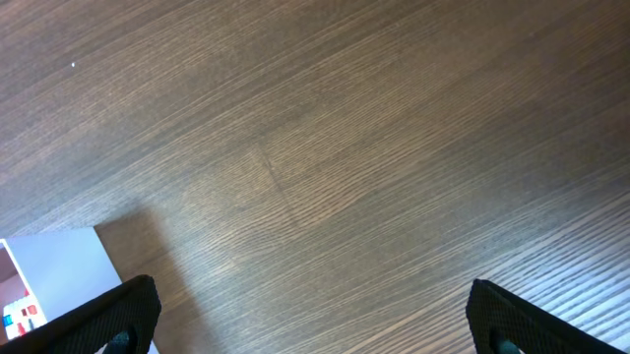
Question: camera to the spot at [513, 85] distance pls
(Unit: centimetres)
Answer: 31.2 centimetres

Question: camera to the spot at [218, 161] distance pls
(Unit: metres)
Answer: 0.326 metres

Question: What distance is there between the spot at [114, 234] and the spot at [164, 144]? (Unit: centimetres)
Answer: 10.7 centimetres

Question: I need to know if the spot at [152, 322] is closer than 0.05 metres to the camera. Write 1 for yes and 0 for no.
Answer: 0

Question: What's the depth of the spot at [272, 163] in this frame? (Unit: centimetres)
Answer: 32.2 centimetres

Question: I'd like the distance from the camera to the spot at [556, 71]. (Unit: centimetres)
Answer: 31.0 centimetres

